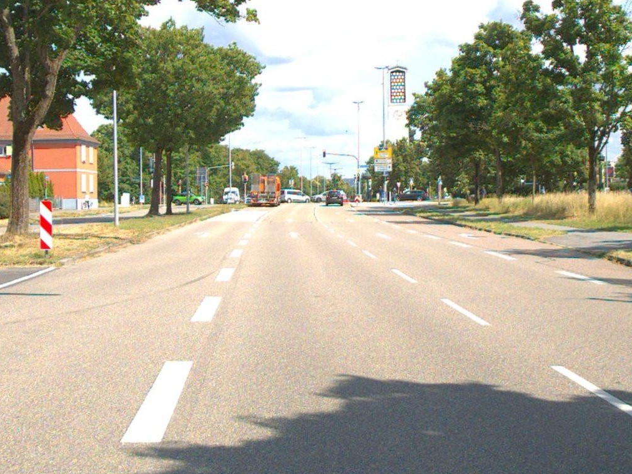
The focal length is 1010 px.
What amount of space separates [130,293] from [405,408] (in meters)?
8.90

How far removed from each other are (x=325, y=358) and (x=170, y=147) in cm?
5756

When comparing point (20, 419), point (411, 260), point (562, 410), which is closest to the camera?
point (20, 419)

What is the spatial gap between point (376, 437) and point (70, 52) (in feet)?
88.1

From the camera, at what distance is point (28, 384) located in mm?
8113

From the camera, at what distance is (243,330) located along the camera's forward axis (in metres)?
11.1

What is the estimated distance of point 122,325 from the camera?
11.7 meters

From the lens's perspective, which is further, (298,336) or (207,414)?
(298,336)

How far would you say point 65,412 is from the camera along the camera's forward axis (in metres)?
7.04

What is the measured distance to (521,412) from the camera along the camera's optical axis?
726cm

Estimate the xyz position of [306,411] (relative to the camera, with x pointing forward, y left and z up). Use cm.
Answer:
(716, 7, -117)

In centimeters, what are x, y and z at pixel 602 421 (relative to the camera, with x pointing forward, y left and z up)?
(706, -198, -121)

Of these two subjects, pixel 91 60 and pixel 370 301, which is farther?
pixel 91 60

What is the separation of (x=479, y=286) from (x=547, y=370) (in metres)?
8.19

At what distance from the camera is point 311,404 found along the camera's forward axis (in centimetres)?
733

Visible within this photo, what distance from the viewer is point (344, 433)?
6495 millimetres

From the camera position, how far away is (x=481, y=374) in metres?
8.68

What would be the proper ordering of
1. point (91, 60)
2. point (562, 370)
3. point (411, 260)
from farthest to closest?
point (91, 60)
point (411, 260)
point (562, 370)

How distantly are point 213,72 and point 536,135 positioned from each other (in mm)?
18707

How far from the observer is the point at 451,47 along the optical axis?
2845 inches

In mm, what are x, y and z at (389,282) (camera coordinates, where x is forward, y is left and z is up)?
(17728, -1285, -753)

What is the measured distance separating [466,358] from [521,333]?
1.96m

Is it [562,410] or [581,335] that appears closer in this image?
[562,410]
